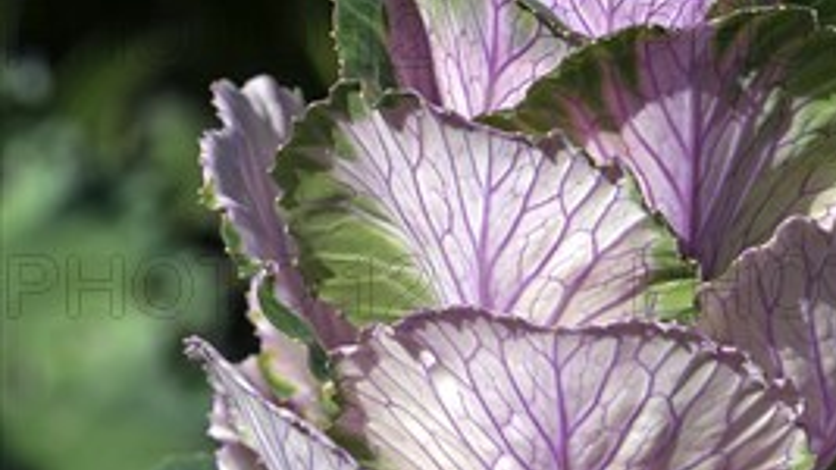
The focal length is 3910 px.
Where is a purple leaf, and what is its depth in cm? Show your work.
Pixel: (565, 430)
Opposite edges: (349, 412), (799, 449)
Size in pixels = sqrt((799 - 349)^2 + (449 - 412)^2) = 452 px
Physical size: about 8.9 cm
Distance from the camera = focal length * physical size / size in pixels = 3910 * 8.9 / 452 = 77.0 cm
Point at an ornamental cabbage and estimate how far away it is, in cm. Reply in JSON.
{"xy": [618, 421], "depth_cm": 75.8}
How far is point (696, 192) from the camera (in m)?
0.783
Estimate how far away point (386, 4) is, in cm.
79.1
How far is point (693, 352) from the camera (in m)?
0.749
